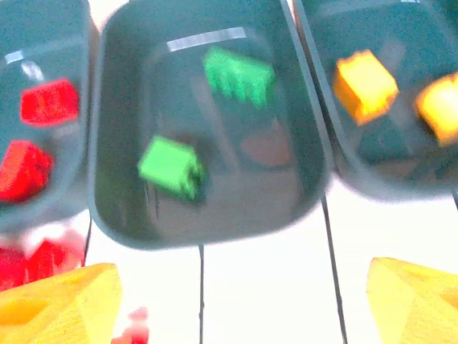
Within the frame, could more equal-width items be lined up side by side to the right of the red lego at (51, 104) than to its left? yes
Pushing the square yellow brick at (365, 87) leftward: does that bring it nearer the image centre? yes
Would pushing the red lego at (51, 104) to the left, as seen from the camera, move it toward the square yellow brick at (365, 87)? no
